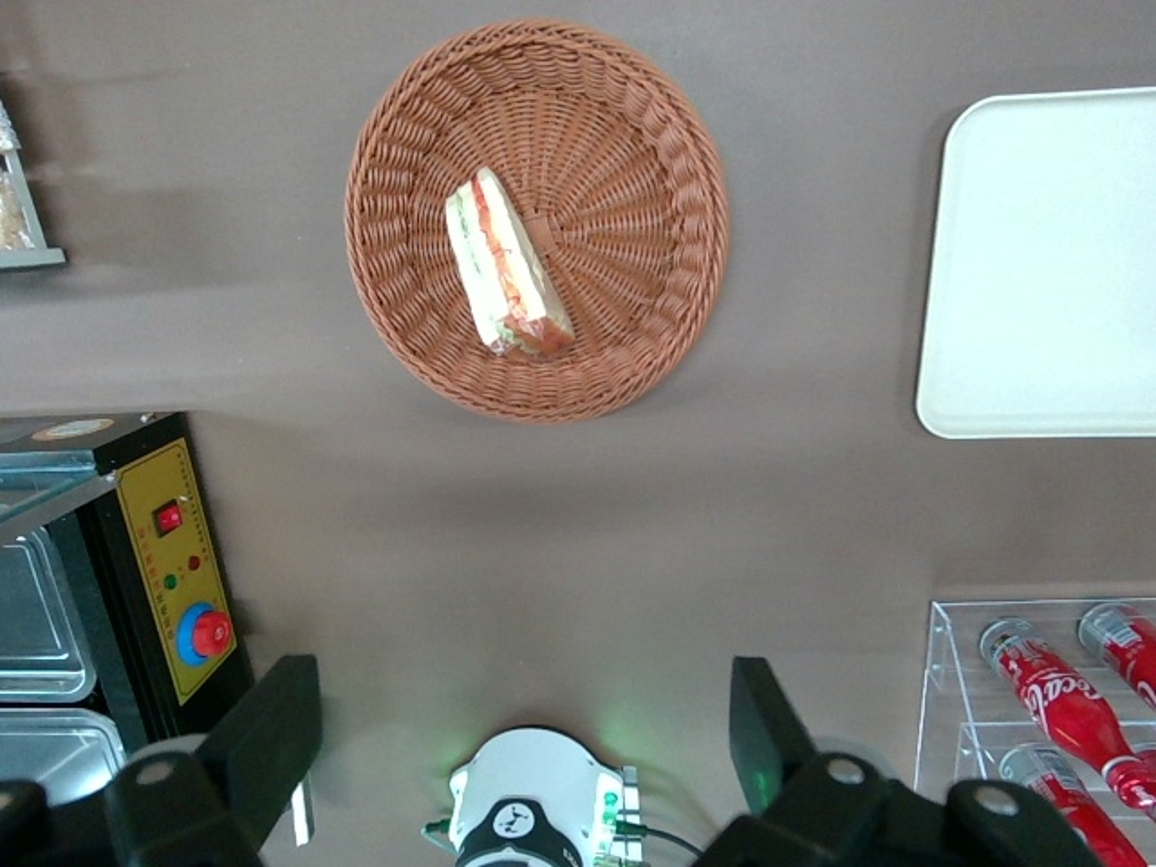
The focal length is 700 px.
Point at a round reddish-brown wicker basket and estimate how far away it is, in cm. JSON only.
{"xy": [631, 179], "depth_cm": 55.6}
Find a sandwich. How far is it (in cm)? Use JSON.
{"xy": [506, 261], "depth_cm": 50.8}
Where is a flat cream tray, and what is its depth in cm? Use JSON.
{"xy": [1046, 253], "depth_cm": 54.9}
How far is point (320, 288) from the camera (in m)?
0.614
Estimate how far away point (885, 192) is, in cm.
54.7
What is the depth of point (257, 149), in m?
0.581
